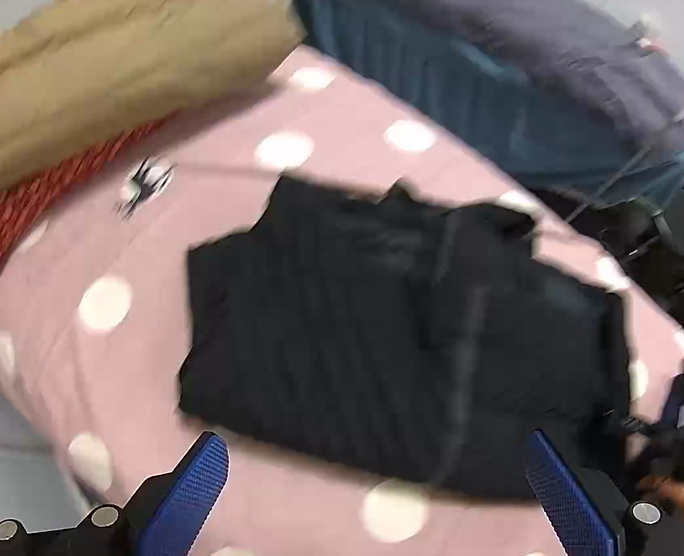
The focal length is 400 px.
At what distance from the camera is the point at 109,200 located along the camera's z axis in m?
0.49

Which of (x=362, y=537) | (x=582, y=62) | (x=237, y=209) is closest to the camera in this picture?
(x=362, y=537)

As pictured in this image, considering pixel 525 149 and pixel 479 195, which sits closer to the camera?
pixel 479 195

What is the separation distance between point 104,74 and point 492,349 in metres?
0.55

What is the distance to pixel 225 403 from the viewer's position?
365mm

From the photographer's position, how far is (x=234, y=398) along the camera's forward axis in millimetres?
368

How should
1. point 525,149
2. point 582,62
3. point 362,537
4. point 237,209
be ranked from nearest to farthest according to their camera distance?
point 362,537 → point 237,209 → point 582,62 → point 525,149

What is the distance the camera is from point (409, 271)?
1.438 ft

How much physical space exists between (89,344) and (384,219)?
1.222 feet

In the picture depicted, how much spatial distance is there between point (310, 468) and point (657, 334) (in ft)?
1.93

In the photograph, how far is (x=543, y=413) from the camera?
15.44 inches

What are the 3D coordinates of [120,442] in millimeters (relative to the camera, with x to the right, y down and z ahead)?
(-246, 170, 366)

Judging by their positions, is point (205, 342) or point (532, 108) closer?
point (205, 342)

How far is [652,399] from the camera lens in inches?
18.22

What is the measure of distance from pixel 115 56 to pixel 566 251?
27.60 inches

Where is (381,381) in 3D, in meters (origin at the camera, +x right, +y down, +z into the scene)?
(0.040, 0.103, 0.396)

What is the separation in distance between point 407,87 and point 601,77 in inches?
25.81

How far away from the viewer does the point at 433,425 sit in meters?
0.38

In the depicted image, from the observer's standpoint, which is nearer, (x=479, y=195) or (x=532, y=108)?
(x=479, y=195)

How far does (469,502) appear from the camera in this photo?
0.40 metres

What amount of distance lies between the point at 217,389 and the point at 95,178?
0.38m

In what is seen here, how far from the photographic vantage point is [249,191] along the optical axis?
52.8cm

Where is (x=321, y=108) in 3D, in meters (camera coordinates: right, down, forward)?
(-0.037, -0.278, 0.622)
